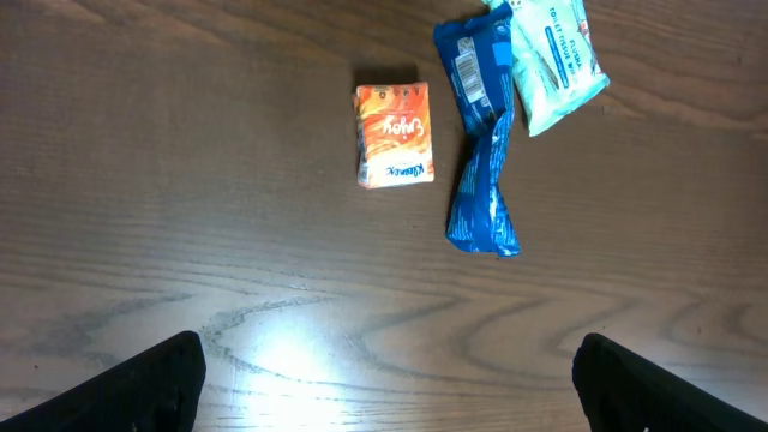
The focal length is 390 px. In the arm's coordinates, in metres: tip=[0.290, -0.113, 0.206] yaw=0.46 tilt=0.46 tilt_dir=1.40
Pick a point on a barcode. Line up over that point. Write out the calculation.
Barcode: at (468, 66)
Spot straight below the gripper: (307, 234)
Offset right in the picture ≈ 0.117 m
Offset up in the picture ≈ 0.128 m
Picture right, in the arm's axes = (cos(yaw), sin(yaw)) = (cos(0.46), sin(0.46)) = (0.896, 0.444)
Picture up, in the arm's axes = (-sin(yaw), cos(yaw)) = (-0.444, 0.896)
Move = offset right × picture right + offset up × picture up = 0.117 × (0.896, 0.444) + 0.128 × (-0.444, 0.896) = (0.048, 0.167) m
Target = tip + move = (0.290, -0.113) + (0.048, 0.167) = (0.338, 0.054) m
Length of the move = √(0.048² + 0.167²) = 0.174 m
Already lined up (within 0.02 m)? 0.174 ≥ 0.02, so no
